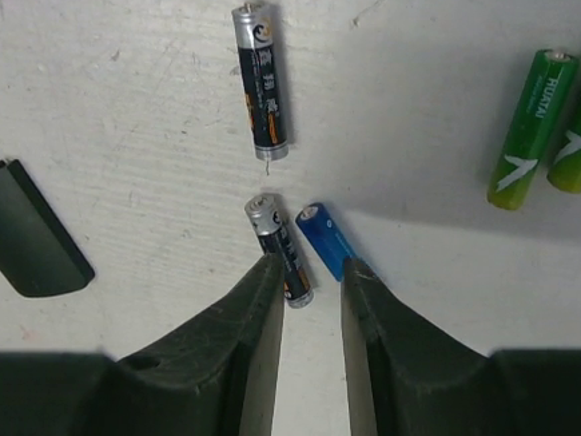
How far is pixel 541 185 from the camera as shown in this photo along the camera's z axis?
0.480ft

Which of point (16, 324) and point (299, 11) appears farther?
point (16, 324)

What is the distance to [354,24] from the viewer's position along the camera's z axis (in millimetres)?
133

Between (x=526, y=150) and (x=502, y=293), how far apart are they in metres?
0.060

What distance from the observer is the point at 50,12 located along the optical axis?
0.493 ft

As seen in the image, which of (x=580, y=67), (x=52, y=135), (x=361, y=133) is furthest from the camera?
(x=52, y=135)

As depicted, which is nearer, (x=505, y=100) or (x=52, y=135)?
(x=505, y=100)

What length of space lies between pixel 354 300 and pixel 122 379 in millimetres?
73

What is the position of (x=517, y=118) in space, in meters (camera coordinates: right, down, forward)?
(0.058, -0.025, 0.131)

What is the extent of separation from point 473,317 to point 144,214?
0.121 m

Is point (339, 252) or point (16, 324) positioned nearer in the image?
point (339, 252)

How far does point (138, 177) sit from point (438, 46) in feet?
0.345

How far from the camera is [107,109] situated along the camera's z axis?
0.165 meters

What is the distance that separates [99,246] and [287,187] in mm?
82

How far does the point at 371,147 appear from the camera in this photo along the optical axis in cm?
15.2

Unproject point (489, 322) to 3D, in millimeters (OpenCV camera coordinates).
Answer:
(70, 37, 182)

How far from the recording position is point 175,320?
0.717ft

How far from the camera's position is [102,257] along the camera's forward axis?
0.675ft

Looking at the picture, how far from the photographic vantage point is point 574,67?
118 mm

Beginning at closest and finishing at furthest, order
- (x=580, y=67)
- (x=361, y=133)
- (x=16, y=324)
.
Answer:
(x=580, y=67) < (x=361, y=133) < (x=16, y=324)

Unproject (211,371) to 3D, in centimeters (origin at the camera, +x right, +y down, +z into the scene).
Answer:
(-1.0, 1.9, 6.7)

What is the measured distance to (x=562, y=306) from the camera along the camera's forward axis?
170mm

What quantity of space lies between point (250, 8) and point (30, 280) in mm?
148
